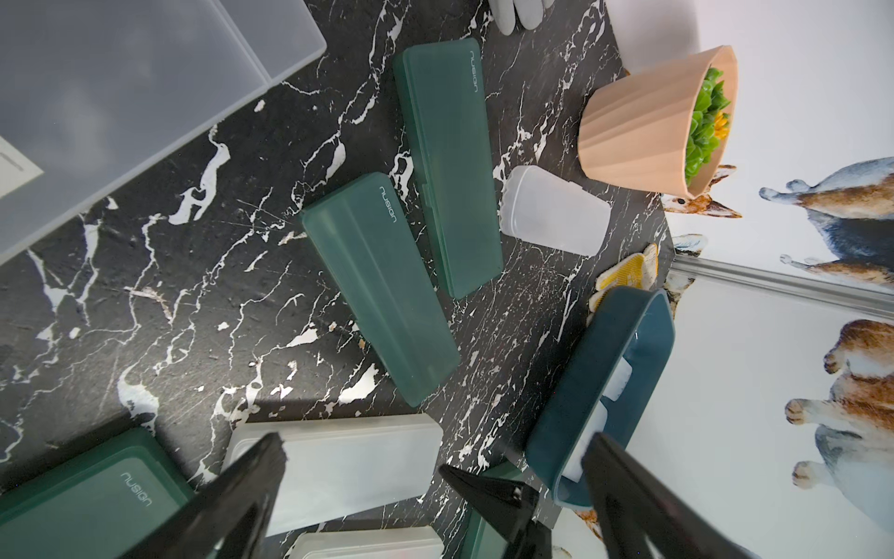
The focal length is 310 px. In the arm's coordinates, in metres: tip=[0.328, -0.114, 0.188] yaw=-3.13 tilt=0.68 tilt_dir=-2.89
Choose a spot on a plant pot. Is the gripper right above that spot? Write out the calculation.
Plant pot: at (638, 113)
Spot straight below the gripper: (286, 285)
Offset right in the picture ≈ 0.340 m
Offset up in the picture ≈ 0.123 m
Picture right, in the arm's axes = (cos(yaw), sin(yaw)) = (cos(-3.13), sin(-3.13)) = (-1.000, -0.012)
Picture up, in the arm's axes = (-sin(yaw), cos(yaw)) = (0.012, -1.000)
Move = offset right × picture right + offset up × picture up = 0.340 × (-1.000, -0.012) + 0.123 × (0.012, -1.000) = (-0.339, -0.127) m
New position = tip + move = (0.328, -0.114) + (-0.339, -0.127) = (-0.011, -0.241) m
Distance to move = √((-0.339)² + (-0.127)²) = 0.362 m
Lined up (within 0.02 m)? 0.362 ≥ 0.02, so no
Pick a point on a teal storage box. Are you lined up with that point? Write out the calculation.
Teal storage box: at (439, 76)
Spot straight below the gripper: (286, 285)
Offset right in the picture ≈ 0.119 m
Offset up in the picture ≈ 0.135 m
Picture right, in the arm's axes = (cos(yaw), sin(yaw)) = (cos(-3.13), sin(-3.13)) = (-1.000, -0.012)
Picture up, in the arm's axes = (-sin(yaw), cos(yaw)) = (0.012, -1.000)
Move = offset right × picture right + offset up × picture up = 0.119 × (-1.000, -0.012) + 0.135 × (0.012, -1.000) = (-0.117, -0.136) m
New position = tip + move = (0.328, -0.114) + (-0.117, -0.136) = (0.211, -0.250) m
Distance to move = √((-0.117)² + (-0.136)²) = 0.179 m
Lined up (within 0.02 m)? 0.179 ≥ 0.02, so no
